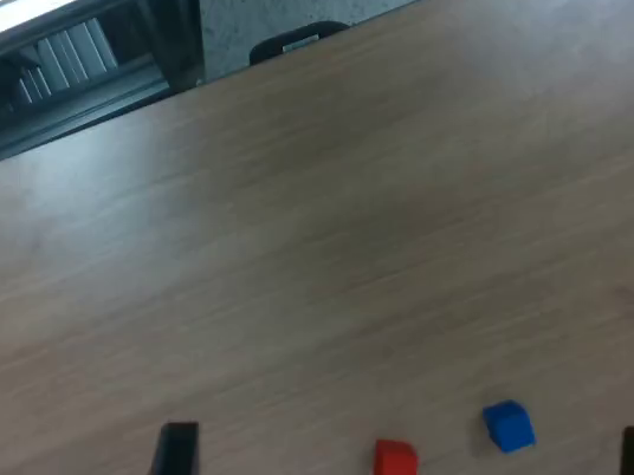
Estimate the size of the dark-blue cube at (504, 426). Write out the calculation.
True size: about 3.0 cm
Endpoints: (490, 432), (529, 418)
Size in the image = sqrt((529 - 490)^2 + (432 - 418)^2) = 41 px
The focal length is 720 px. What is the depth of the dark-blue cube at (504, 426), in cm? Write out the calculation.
Distance = focal length * true size / size in the image = 720 * 3.0 / 41 = 52.7 cm
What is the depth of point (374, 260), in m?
0.54
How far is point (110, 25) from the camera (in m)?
1.12
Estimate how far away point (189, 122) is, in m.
0.53
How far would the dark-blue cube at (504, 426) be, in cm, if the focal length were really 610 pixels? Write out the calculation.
Distance = focal length * true size / size in the image = 610 * 3.0 / 41 = 44.6 cm
